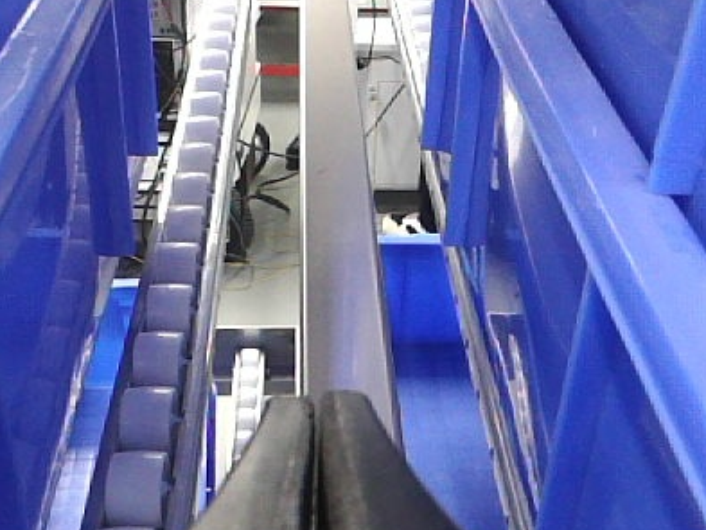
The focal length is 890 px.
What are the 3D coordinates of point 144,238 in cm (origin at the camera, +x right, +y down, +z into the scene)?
(-12.6, -1.6, 53.0)

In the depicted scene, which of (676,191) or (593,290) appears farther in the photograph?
(593,290)

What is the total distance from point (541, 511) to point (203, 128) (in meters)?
0.388

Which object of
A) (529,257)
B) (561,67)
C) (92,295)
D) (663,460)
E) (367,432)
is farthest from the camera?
(92,295)

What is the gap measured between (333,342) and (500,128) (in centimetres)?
11.6

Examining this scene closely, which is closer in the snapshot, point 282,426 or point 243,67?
point 282,426

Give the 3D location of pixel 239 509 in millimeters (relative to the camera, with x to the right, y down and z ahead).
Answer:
(-11, 24, 86)

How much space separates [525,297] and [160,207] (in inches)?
9.78

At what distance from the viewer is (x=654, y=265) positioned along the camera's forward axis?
0.186 meters

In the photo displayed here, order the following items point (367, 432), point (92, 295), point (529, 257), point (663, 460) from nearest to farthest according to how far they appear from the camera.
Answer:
point (367, 432)
point (663, 460)
point (529, 257)
point (92, 295)

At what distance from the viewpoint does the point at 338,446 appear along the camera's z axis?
10.1 cm

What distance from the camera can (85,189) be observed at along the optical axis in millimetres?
386

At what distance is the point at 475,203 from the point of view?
441 mm

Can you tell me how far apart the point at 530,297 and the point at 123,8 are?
261mm

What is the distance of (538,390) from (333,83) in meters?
0.318

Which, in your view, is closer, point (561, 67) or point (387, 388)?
point (561, 67)

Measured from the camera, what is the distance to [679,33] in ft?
0.704

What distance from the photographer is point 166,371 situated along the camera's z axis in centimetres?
41.0

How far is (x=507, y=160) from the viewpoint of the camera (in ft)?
1.216

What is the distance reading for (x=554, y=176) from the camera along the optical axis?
23.7 centimetres

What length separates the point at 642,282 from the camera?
182 mm

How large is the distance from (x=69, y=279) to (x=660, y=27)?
242mm

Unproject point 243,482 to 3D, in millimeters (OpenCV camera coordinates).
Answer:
(-11, 22, 92)
